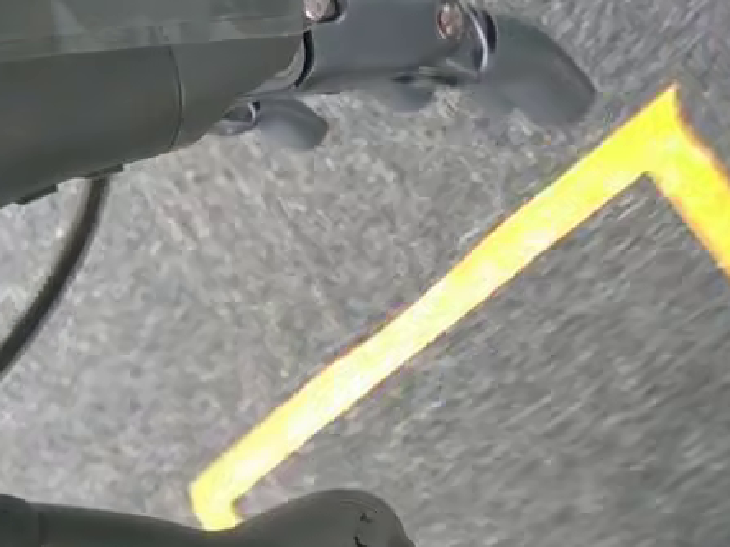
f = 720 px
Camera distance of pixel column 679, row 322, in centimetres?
45.5
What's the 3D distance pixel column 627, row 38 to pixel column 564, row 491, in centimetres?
31.4
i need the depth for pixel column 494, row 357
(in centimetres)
51.0
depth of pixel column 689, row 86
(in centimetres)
45.5
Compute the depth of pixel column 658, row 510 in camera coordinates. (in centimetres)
45.9
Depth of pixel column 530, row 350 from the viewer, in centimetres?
49.8
